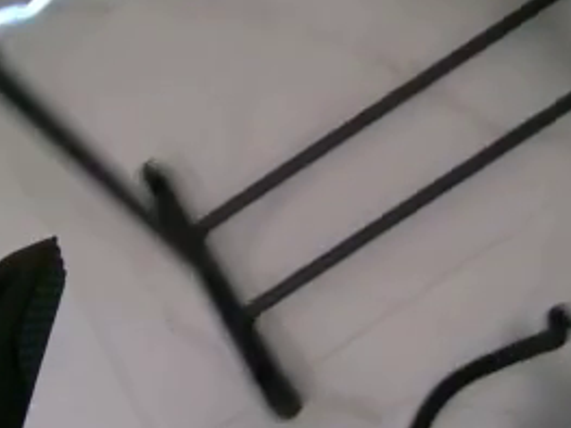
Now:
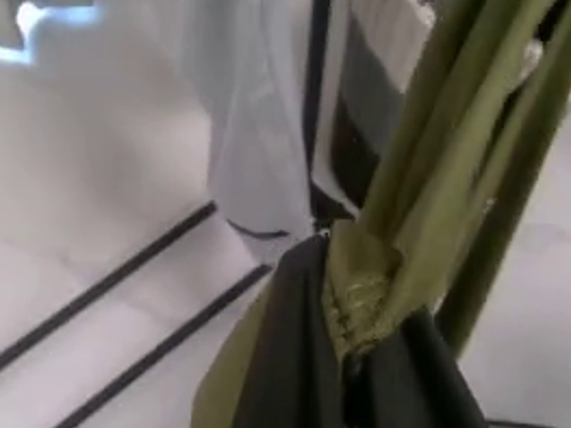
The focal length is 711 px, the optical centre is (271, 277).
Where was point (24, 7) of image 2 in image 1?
out of view
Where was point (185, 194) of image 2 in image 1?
out of view
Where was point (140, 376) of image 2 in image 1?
[456, 187]
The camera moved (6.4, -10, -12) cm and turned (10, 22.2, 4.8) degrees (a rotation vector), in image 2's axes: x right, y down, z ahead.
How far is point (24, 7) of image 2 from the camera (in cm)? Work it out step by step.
Match in image 1: out of view, so can't triangulate
Depth ≈ 132.9 cm
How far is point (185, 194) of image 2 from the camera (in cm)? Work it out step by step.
Match in image 1: out of view, so can't triangulate
Depth ≈ 117.1 cm
